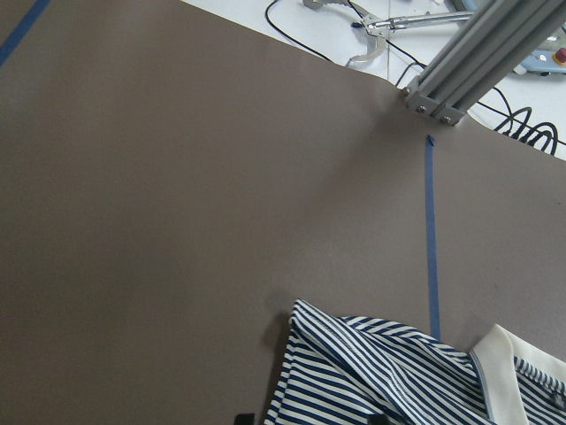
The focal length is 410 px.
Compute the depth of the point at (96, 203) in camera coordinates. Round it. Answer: about 30 cm
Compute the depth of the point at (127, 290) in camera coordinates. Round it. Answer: about 28 cm
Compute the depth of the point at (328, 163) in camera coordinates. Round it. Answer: about 39 cm
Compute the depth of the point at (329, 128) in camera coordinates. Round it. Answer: about 41 cm
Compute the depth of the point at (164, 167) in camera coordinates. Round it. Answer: about 33 cm
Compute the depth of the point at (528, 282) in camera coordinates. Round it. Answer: about 41 cm
